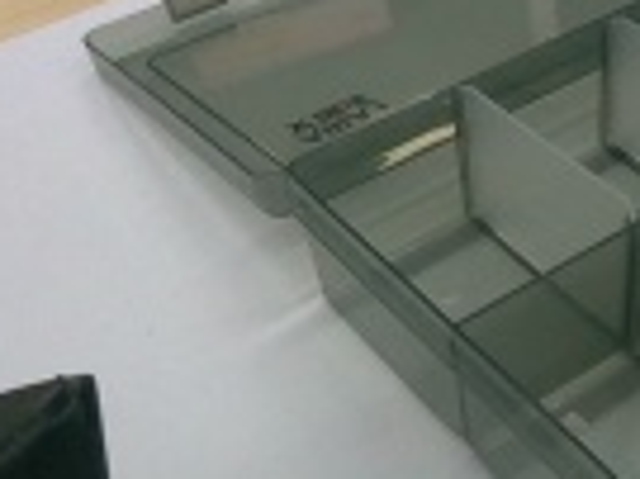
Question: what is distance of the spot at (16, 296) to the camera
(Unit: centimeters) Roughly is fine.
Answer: 28 cm.

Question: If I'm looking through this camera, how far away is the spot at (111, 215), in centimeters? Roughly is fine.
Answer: 30 cm.

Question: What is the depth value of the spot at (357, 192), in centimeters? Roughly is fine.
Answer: 26 cm.

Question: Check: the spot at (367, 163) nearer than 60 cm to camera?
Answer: Yes.

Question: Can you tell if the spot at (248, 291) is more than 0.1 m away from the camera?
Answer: Yes.

